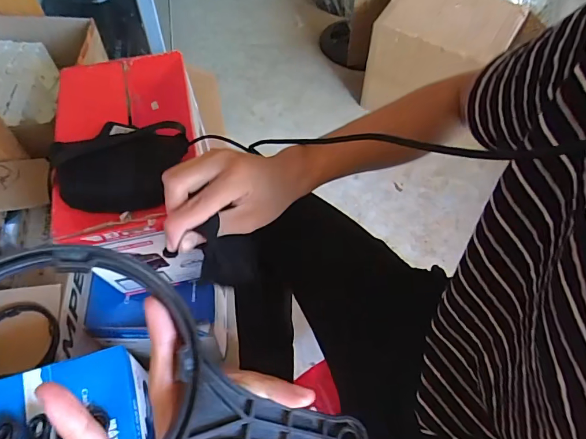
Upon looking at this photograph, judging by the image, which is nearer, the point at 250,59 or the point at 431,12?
the point at 431,12

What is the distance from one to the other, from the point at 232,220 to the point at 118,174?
344mm

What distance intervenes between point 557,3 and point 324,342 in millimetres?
1599

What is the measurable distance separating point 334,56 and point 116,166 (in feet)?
5.342

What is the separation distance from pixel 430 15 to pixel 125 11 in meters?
0.987

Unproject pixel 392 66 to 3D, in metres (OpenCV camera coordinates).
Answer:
(0.336, -0.517, 1.334)

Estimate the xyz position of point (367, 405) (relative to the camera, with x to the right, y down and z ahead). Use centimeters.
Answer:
(9.6, 23.9, 50.8)

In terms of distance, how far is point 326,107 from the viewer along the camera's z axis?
1646mm

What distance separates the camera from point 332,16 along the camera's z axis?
2.057 m

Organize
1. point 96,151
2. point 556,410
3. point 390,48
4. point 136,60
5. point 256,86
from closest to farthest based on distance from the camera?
point 556,410 < point 96,151 < point 136,60 < point 390,48 < point 256,86

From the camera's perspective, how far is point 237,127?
4.990 feet

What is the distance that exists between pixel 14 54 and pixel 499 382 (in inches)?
53.27

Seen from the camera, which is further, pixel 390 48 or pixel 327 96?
pixel 327 96

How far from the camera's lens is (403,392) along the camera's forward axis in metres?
0.512

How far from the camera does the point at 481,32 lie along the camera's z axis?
128.6 cm

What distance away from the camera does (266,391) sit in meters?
0.230

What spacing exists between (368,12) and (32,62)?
1.138 meters

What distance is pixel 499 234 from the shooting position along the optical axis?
0.332 m

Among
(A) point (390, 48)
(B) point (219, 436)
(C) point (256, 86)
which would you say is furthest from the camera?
(C) point (256, 86)

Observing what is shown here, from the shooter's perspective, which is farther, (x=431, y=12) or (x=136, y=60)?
(x=431, y=12)

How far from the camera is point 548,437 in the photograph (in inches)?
10.51

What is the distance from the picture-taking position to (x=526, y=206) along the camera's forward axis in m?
0.309

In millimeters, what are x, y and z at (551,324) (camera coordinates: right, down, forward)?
(174, 71, 267)
